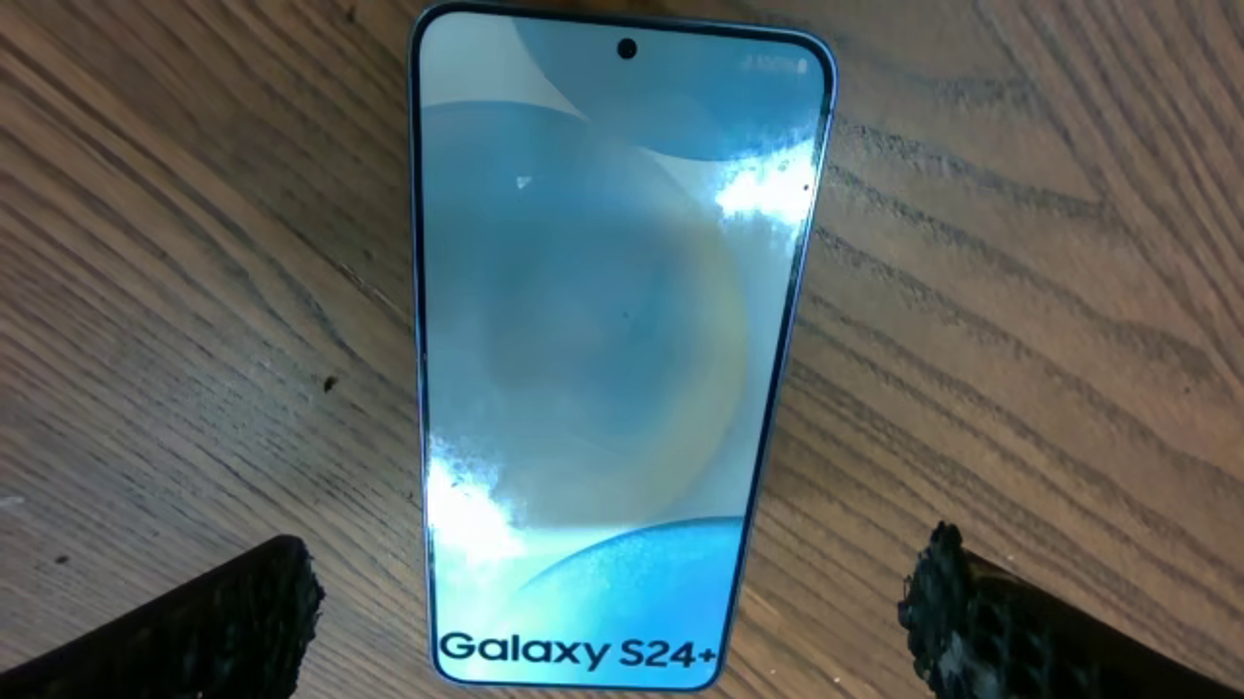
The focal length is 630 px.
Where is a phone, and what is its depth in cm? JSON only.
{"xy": [619, 134], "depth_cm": 11.2}
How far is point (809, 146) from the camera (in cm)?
11.5
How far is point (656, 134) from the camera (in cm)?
11.2
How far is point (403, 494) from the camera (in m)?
0.15
